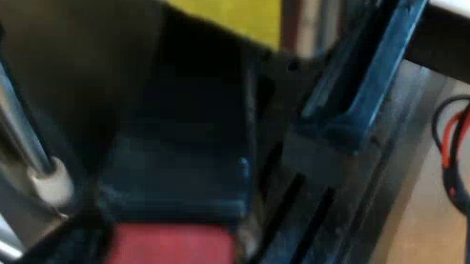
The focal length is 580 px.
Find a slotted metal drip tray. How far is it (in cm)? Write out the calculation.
Pixel: (316, 208)
Edges: (278, 163), (368, 210)
Size in pixels = √((368 − 278)² + (210 − 163)²) = 102 px
Real size ≈ 4.6 cm
Distance from the camera = focal length × real size ÷ size in pixels = 580 × 4.6 ÷ 102 = 26.2 cm
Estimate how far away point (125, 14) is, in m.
0.232
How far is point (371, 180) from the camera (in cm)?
26.7
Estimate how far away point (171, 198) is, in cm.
9.0
